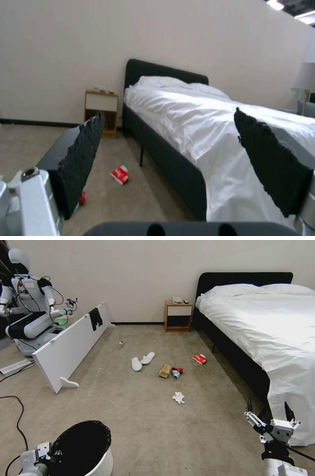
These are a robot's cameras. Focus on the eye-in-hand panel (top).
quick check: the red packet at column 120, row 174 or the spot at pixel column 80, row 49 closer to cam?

The red packet at column 120, row 174 is closest.

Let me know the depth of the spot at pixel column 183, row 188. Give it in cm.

The spot at pixel column 183, row 188 sits about 84.4 centimeters away.

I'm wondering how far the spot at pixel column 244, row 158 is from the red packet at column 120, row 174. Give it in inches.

Around 38.4 inches.

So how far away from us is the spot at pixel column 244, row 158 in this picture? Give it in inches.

The camera is 20.6 inches from the spot at pixel column 244, row 158.

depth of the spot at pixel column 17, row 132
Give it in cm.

176.2 centimeters, roughly.

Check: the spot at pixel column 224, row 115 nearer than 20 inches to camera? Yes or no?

No.

